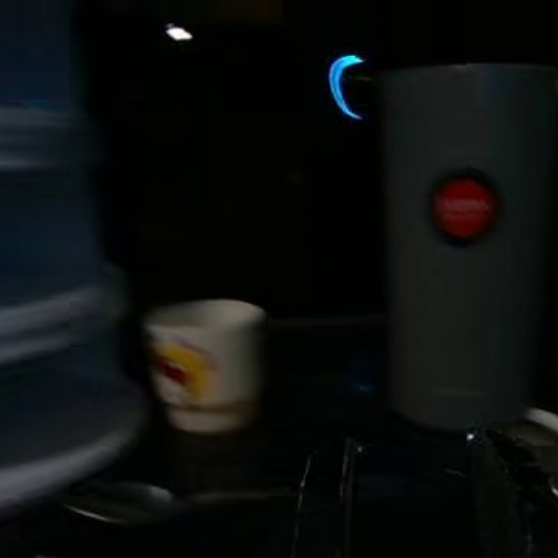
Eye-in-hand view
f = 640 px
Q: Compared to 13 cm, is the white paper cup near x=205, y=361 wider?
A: Nope.
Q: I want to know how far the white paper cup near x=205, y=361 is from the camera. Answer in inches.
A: About 17.6 in.
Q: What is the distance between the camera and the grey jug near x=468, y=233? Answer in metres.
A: About 0.416 m.
